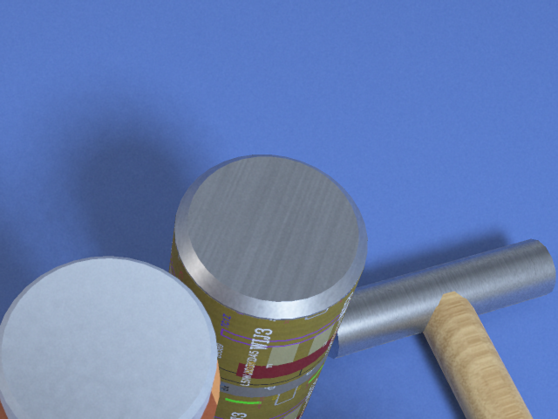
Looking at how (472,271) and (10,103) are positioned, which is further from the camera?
(10,103)

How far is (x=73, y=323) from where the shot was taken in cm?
29.4

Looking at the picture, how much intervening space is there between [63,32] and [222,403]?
24.3cm

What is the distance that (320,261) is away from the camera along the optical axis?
0.354 m

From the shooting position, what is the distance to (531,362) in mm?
486

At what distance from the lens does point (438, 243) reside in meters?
0.515

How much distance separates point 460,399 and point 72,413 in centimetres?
22.1

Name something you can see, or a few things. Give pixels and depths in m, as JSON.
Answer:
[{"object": "can", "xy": [269, 276], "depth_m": 0.347}]

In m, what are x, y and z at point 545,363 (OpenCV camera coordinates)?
(0.121, 0.070, 0.487)

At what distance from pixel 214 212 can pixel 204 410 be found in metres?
0.078

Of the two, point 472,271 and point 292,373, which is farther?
point 472,271

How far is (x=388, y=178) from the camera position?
1.748 feet

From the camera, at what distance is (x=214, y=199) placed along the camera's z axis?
1.185 feet

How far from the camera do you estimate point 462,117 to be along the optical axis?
0.563 m

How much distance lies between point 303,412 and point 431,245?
0.110m

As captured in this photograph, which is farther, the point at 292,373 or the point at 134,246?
the point at 134,246

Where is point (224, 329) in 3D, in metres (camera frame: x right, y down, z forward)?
(-0.018, 0.040, 0.356)

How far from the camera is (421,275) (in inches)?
18.65
